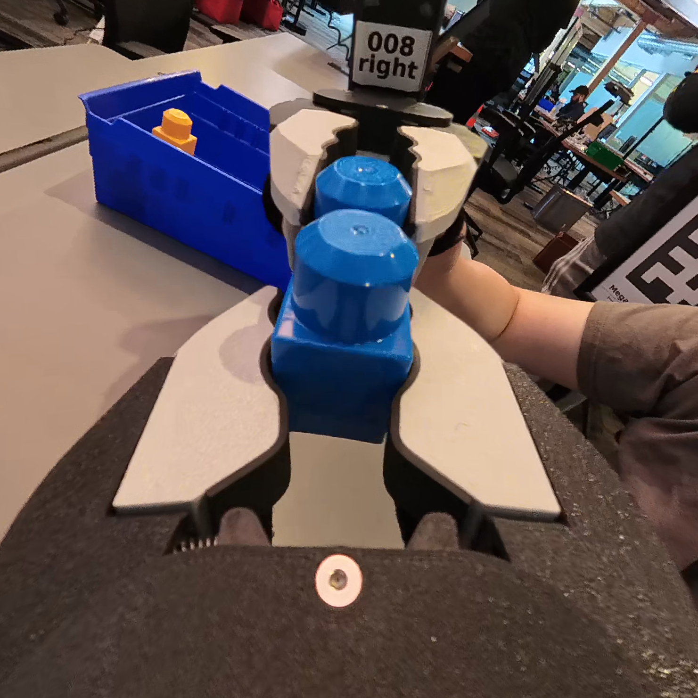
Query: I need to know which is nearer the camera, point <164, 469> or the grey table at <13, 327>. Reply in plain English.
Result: Out of point <164, 469> and the grey table at <13, 327>, closest to the camera is point <164, 469>.
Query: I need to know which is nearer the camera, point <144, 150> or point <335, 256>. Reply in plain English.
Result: Out of point <144, 150> and point <335, 256>, closest to the camera is point <335, 256>.
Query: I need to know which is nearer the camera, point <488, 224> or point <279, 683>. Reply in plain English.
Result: Out of point <488, 224> and point <279, 683>, closest to the camera is point <279, 683>.
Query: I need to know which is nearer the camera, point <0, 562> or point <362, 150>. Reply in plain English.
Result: Out of point <0, 562> and point <362, 150>, closest to the camera is point <0, 562>.
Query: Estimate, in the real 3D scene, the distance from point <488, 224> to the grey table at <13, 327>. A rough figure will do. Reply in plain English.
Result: Point <488, 224> and the grey table at <13, 327> sit about 137 inches from each other.
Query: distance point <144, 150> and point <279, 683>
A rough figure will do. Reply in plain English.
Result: The direct distance between point <144, 150> and point <279, 683> works out to 15 inches.
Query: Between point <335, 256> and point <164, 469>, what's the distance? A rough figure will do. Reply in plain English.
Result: Measured point to point, point <335, 256> and point <164, 469> are 2 inches apart.
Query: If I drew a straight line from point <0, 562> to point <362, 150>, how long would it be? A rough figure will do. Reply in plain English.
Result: The distance of point <0, 562> from point <362, 150> is about 7 inches.
